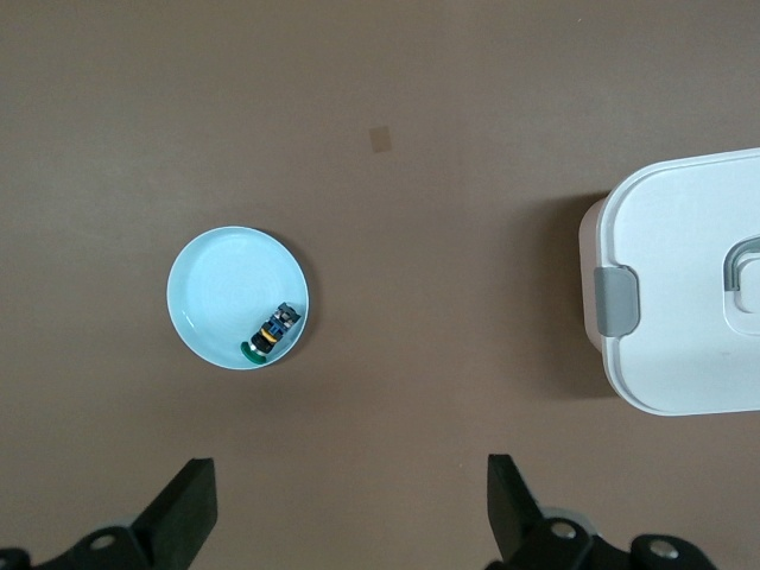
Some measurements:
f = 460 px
Hey, how wide's the blue plate? Tell me briefly.
Answer:
I'd estimate 0.184 metres.
